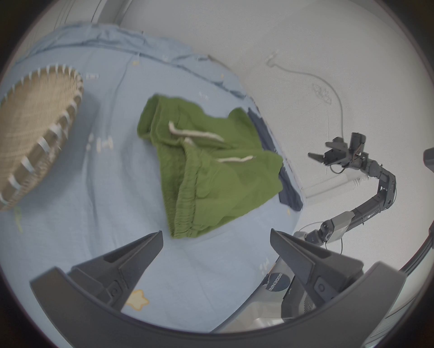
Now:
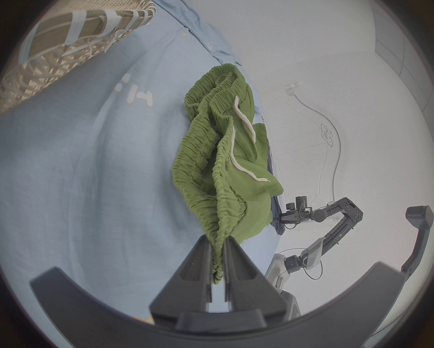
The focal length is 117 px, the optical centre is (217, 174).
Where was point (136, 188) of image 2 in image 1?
[115, 203]
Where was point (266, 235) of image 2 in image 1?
[273, 217]
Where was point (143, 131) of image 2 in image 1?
[112, 166]
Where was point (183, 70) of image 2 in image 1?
[136, 101]
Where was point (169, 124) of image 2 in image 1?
[129, 153]
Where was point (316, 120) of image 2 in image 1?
[306, 82]
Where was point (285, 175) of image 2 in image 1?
[292, 148]
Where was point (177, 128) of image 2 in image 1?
[137, 153]
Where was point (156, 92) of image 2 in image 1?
[115, 134]
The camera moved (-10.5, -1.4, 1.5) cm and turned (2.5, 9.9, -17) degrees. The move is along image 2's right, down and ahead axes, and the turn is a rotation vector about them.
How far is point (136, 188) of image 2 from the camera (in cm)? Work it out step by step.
Match in image 1: (115, 203)
Lens distortion: too large to triangulate
Estimated depth ≈ 9.1 cm
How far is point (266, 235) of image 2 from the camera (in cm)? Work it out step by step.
Match in image 1: (273, 217)
Lens distortion: too large to triangulate
Estimated depth ≈ 38.8 cm
